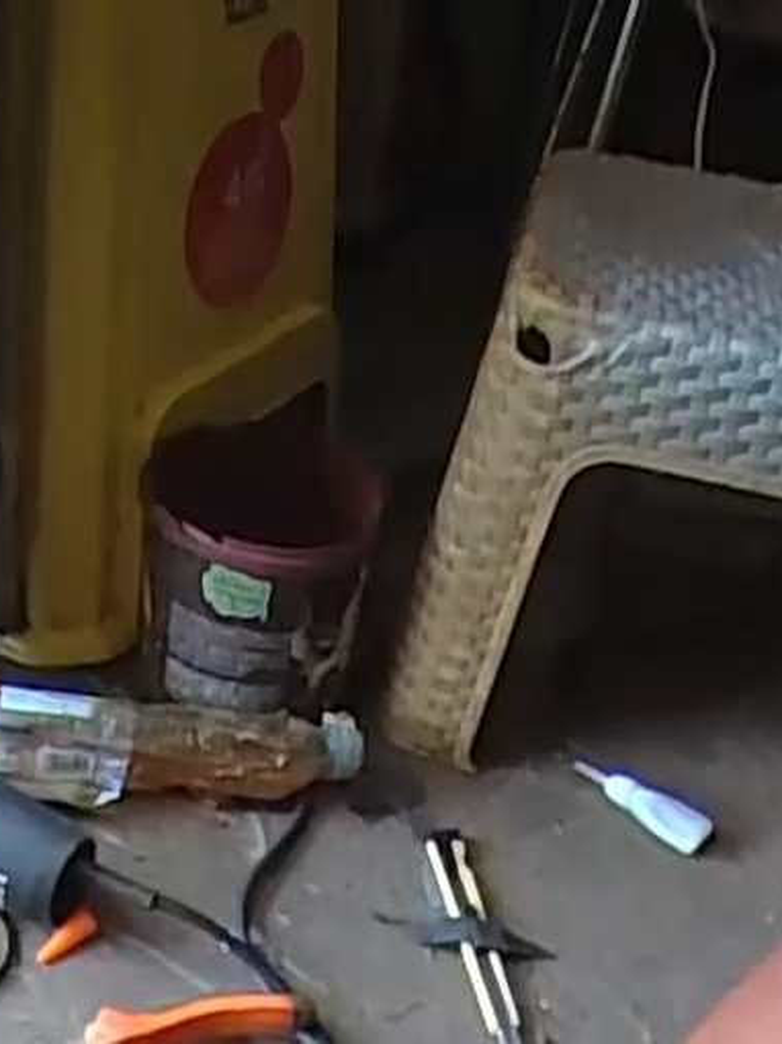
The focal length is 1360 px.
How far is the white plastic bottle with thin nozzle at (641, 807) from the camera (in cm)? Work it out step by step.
Edge pixels: (573, 762), (707, 843)
Real size ≈ 9.3 cm
Size in pixels = √((707 - 573)² + (843 - 762)²) = 157 px
Distance = focal length × real size / size in pixels = 1360 × 9.3 / 157 = 80.6 cm
